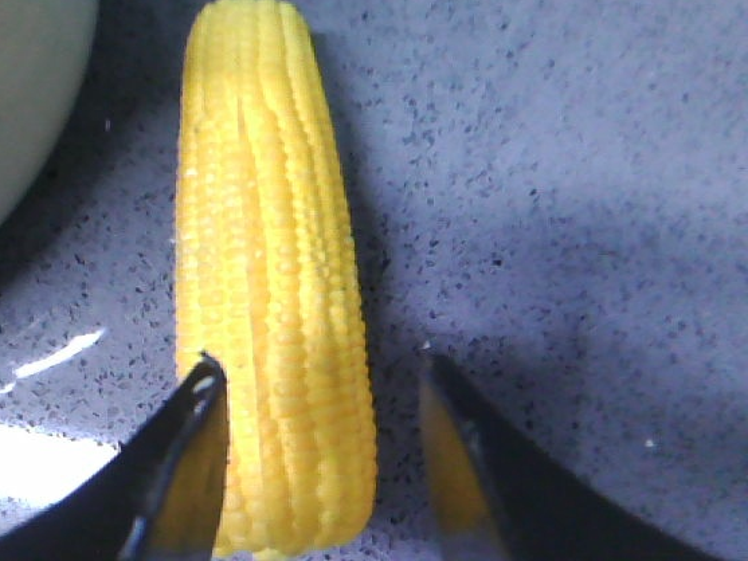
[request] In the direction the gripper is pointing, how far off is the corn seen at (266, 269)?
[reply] About 0.050 m along the axis.
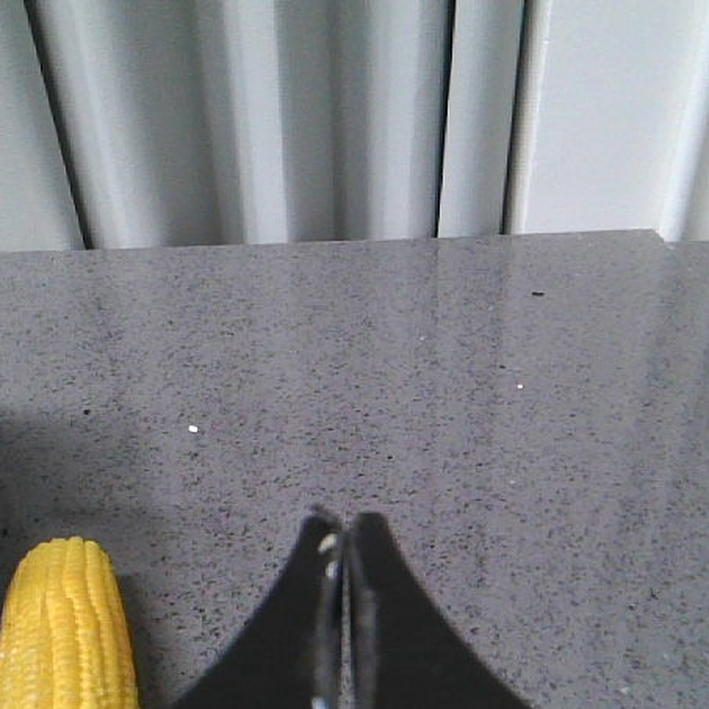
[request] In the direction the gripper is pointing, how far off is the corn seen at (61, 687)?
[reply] About 0.095 m along the axis.
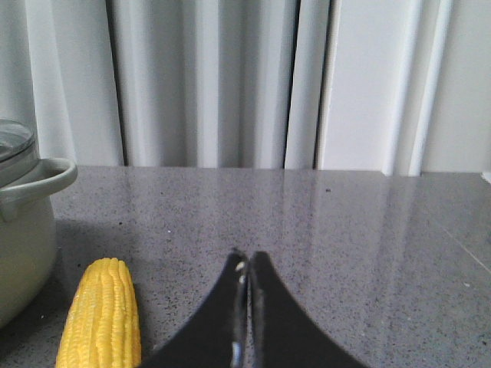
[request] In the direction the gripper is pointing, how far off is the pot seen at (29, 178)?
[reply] About 0.176 m along the axis.
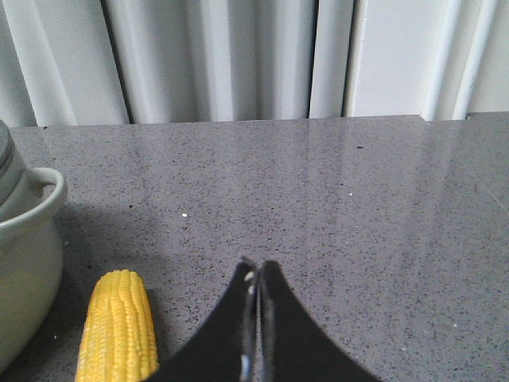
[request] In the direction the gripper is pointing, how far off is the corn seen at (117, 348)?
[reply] About 0.095 m along the axis.
